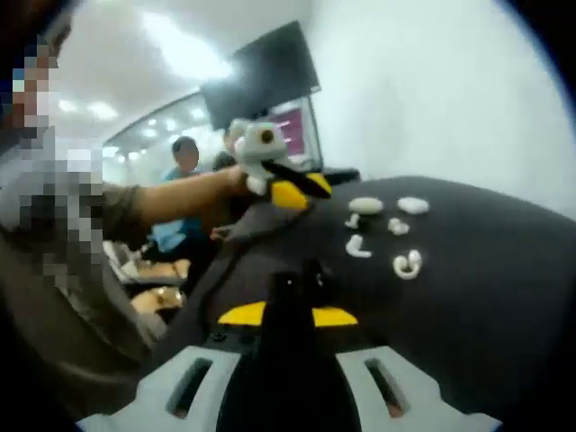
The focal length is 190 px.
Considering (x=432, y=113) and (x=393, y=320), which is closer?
(x=393, y=320)

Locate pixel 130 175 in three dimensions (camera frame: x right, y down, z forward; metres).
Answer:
(-2.881, -0.756, 2.531)

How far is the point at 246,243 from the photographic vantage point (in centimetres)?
30.3

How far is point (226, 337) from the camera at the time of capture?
6.6 cm

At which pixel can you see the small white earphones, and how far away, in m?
[357, 246], 0.201 m

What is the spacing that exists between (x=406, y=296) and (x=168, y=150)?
3.377 m

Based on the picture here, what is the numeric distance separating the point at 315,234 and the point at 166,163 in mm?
3216

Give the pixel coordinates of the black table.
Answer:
(486, 270)

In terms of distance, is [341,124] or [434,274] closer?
[434,274]

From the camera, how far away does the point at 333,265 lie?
190mm

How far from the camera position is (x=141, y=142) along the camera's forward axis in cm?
240.7

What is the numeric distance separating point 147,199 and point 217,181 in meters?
0.152

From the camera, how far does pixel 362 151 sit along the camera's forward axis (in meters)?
1.211

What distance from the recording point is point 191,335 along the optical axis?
4.60 inches

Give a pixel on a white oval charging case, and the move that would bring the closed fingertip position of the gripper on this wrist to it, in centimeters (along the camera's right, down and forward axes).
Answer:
[365, 205], offset (12.4, -7.6, 18.7)

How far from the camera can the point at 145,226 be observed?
0.310 metres

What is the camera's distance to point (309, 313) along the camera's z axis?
9.1cm

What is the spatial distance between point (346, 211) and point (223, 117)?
843mm

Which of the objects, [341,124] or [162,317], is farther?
[341,124]

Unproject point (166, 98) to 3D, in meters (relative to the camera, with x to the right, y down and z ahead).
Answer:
(-1.975, -1.921, 2.164)
